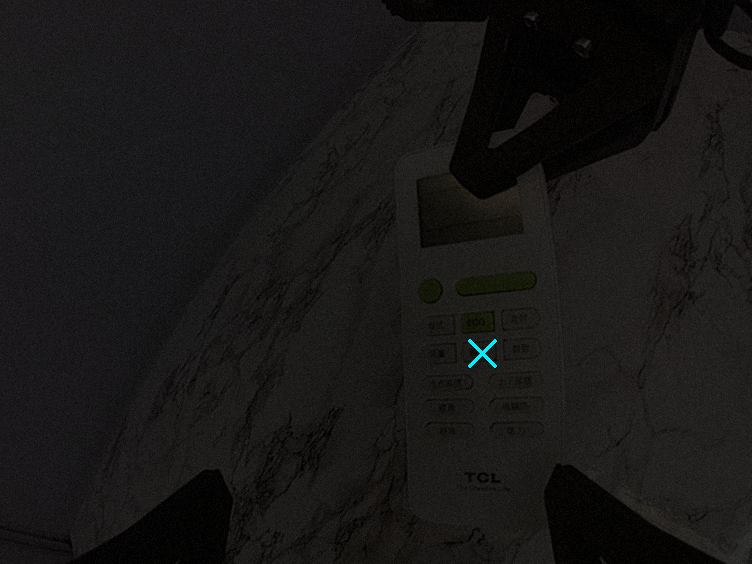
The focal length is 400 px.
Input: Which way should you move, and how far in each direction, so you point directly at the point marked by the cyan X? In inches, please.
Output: Right: 1.2 inches and up: 0.7 inches
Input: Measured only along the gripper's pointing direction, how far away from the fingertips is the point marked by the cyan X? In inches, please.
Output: 1.6 inches
